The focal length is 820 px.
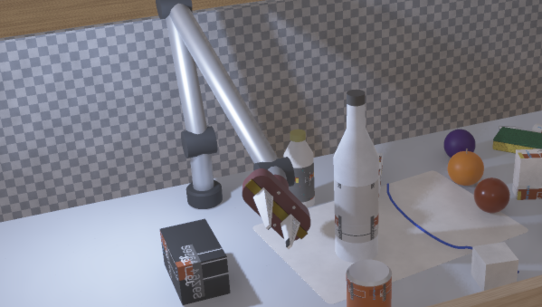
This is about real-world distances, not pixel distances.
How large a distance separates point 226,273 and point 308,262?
0.538 feet

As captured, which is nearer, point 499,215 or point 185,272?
point 185,272

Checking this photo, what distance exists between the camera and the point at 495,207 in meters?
1.511

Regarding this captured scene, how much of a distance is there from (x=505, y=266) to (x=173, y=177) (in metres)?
0.875

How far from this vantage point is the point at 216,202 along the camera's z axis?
1617 mm

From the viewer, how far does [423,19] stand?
197.8cm

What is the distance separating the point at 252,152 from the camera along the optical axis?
144.7cm

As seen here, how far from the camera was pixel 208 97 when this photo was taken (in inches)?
73.72

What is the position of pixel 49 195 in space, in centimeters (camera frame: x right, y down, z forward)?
(-49.3, 9.3, 183.9)

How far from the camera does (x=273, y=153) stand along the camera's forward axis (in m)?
1.448

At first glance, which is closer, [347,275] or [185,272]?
[347,275]

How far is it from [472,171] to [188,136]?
559 mm

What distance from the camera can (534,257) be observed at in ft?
4.601

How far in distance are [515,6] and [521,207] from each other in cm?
69.8

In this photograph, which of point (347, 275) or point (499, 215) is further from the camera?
point (499, 215)

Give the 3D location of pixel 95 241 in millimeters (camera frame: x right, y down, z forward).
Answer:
(-326, 163, 1530)

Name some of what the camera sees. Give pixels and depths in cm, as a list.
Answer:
- can (368, 292): 116.0 cm
- ball (459, 142): 170.7 cm

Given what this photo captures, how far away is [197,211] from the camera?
1.610 meters
